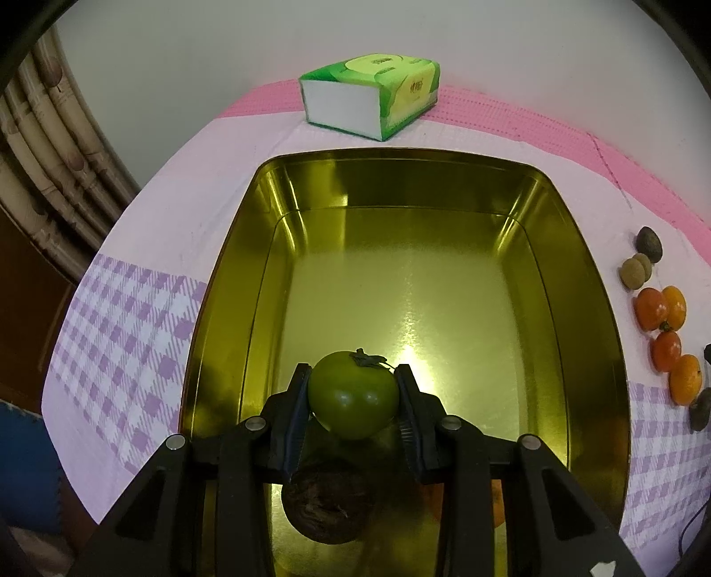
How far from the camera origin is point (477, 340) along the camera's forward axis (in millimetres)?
132

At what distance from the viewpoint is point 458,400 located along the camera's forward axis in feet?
0.393

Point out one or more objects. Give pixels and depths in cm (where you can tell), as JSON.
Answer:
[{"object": "green tissue pack", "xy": [371, 96], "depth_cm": 18.3}, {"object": "orange fruit", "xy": [498, 506]}, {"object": "dark wrinkled fruit", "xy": [327, 506], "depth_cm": 8.0}, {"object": "green tomato", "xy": [353, 397], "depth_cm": 9.3}, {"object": "curtain", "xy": [49, 169]}, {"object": "gold tin", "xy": [400, 187], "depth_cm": 15.7}]

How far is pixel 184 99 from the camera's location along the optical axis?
1.279 feet

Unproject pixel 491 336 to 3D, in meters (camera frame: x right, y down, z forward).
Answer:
(0.073, 0.018, 0.133)

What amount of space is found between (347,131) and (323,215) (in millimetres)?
125

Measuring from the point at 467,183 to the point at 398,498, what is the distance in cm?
17.6

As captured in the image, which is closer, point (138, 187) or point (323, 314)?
point (323, 314)

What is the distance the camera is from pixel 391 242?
0.162 metres

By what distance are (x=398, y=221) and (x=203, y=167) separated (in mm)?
216

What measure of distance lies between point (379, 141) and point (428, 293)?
16.4 centimetres

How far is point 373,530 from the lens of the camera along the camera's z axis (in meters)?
0.094

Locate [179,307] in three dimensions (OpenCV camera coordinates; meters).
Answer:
(-0.114, 0.004, 0.152)

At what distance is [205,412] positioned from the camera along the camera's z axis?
0.090 metres

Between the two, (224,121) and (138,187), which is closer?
(224,121)

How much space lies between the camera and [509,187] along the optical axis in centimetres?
14.2

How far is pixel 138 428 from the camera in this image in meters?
0.117

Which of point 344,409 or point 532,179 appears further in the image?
point 532,179
